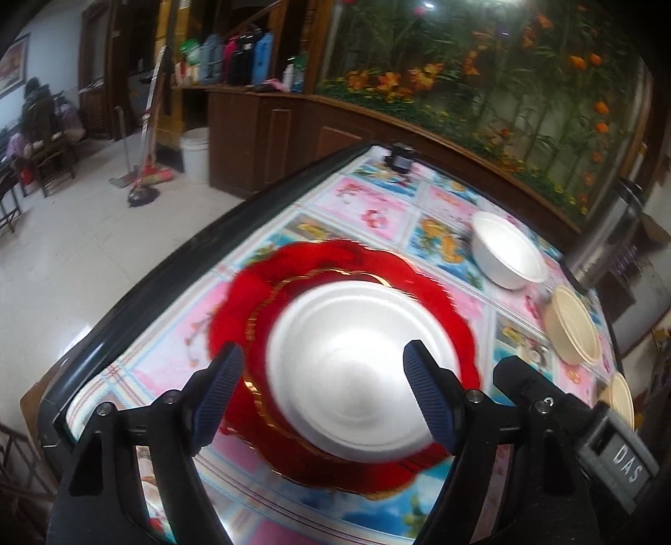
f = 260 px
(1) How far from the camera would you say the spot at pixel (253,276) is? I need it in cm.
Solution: The depth is 19.7 centimetres.
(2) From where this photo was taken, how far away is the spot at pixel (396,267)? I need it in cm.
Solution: 23.4 centimetres.
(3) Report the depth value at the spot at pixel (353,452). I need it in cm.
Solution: About 11.6 centimetres from the camera.
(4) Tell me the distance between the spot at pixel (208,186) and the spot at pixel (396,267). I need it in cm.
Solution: Close to 178.5 centimetres.
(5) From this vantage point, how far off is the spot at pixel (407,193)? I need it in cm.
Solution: Maybe 44.5 centimetres.
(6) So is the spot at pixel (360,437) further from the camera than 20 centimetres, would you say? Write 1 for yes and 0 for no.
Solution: 0
